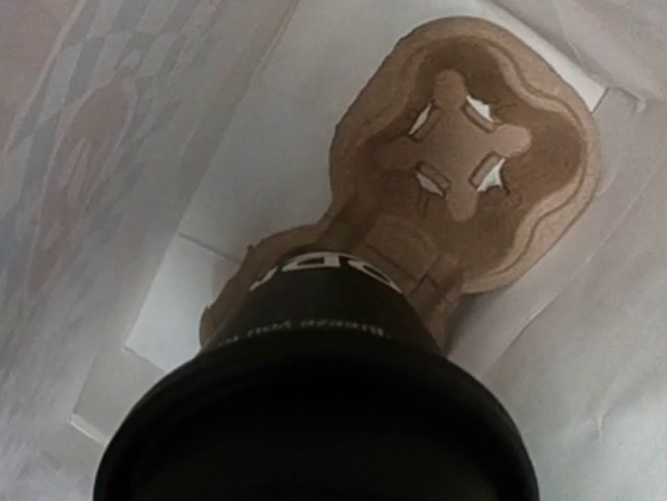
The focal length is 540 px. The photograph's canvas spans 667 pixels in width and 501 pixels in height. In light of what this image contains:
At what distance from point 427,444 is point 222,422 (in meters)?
0.031

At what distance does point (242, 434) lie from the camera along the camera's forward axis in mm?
73

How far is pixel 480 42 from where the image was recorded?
176 millimetres

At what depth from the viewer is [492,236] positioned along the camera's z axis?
0.196 meters

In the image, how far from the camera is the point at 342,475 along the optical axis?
0.066 m

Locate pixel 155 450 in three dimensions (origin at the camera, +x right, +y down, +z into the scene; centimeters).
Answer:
(-2.9, 3.2, 8.0)

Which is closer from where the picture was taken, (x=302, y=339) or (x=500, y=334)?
(x=302, y=339)

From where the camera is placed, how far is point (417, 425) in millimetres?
78

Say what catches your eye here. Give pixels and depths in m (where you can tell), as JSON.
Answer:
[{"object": "pulp cup carrier", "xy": [480, 175]}, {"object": "takeout coffee cup", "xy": [316, 380], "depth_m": 0.080}]

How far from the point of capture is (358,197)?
18.8cm

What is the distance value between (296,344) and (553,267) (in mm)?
152

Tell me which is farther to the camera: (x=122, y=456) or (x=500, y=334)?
(x=500, y=334)

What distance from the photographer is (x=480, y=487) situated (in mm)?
74

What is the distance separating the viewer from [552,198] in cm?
19.3

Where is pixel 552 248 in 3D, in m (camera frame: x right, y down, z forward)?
(0.086, -0.001, 0.200)

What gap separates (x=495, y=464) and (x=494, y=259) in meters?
0.124

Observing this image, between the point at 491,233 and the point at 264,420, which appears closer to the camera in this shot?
the point at 264,420

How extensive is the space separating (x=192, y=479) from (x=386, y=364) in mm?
34
